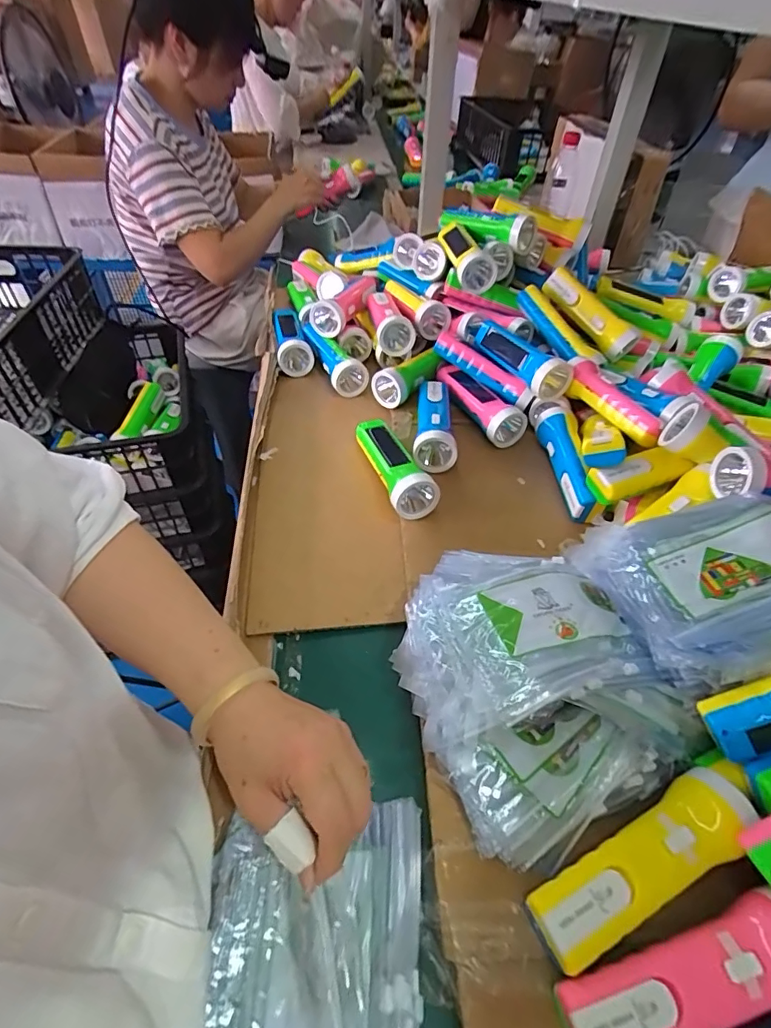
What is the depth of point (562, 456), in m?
0.592
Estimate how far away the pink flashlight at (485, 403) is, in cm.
68.6
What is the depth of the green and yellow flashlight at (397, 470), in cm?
59.3
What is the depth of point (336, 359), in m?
0.741
